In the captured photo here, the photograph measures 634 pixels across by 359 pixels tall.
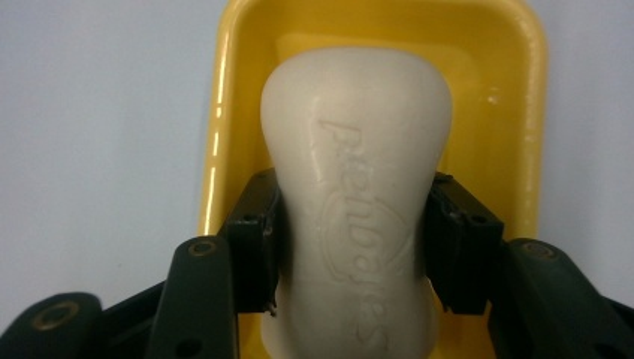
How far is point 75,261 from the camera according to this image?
126mm

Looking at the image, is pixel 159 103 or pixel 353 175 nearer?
pixel 353 175

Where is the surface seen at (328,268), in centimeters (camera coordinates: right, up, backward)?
(0.3, -1.9, -7.0)

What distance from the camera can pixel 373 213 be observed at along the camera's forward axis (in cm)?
6.8

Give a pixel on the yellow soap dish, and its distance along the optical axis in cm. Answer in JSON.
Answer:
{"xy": [515, 112], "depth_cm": 9.3}

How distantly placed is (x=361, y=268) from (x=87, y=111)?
0.124m

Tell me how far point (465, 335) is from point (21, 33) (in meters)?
0.190

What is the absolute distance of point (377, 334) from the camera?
7.0 cm

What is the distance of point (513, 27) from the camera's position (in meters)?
0.091

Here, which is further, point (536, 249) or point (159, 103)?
point (159, 103)

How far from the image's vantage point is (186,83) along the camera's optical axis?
5.00 inches

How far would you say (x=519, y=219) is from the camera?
0.090 metres

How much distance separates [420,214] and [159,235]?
100 millimetres

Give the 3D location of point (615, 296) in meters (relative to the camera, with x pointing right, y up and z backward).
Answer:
(0.115, -0.045, -0.125)

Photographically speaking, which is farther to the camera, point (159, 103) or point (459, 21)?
point (159, 103)

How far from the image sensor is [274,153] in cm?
7.8

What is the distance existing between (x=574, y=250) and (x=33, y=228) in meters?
0.211

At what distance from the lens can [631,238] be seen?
0.411 ft
